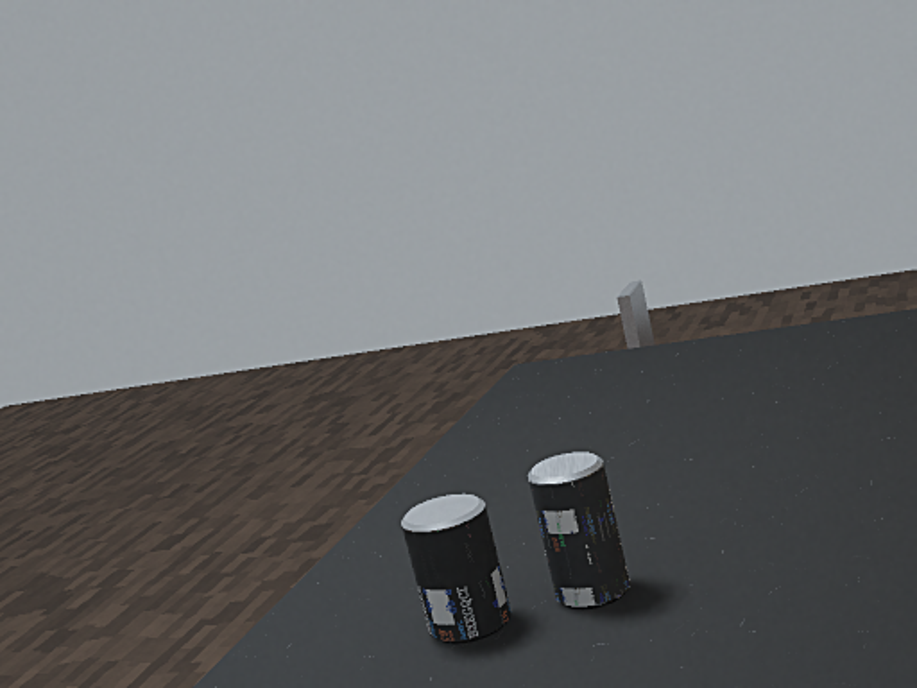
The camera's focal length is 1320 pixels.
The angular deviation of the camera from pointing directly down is 78°.
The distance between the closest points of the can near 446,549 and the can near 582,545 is 4 cm.
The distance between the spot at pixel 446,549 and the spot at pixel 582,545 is 12 cm.
